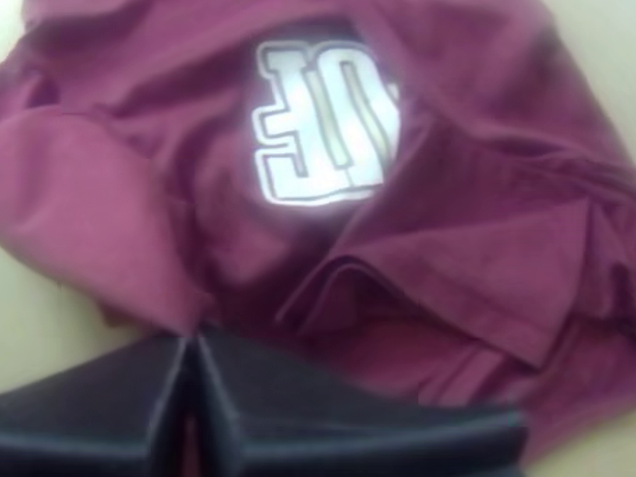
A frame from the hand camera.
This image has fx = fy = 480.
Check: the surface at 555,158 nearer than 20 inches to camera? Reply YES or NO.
YES
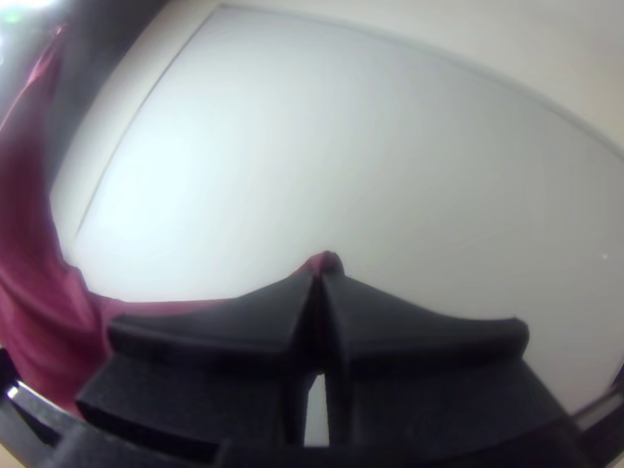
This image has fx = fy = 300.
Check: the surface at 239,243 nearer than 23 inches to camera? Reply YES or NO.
NO
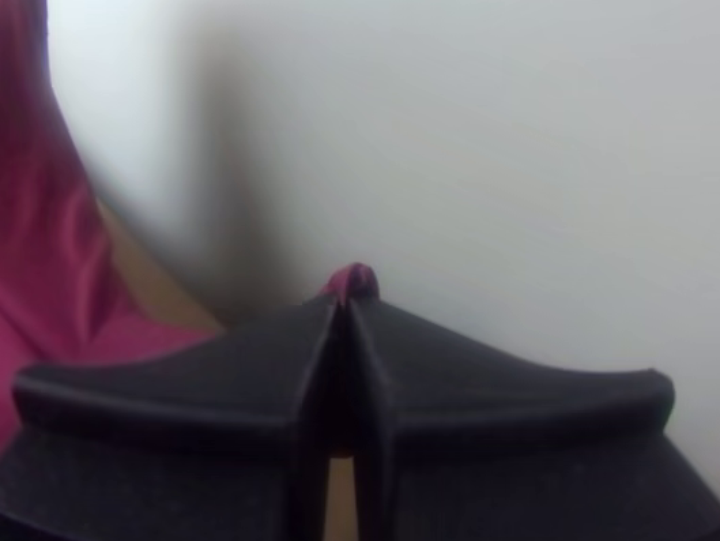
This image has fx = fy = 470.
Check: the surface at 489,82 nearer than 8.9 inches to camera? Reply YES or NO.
NO
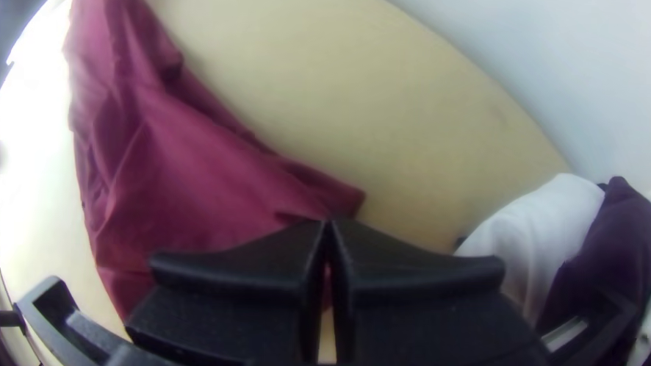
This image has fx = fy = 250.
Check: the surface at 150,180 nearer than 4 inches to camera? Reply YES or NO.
NO
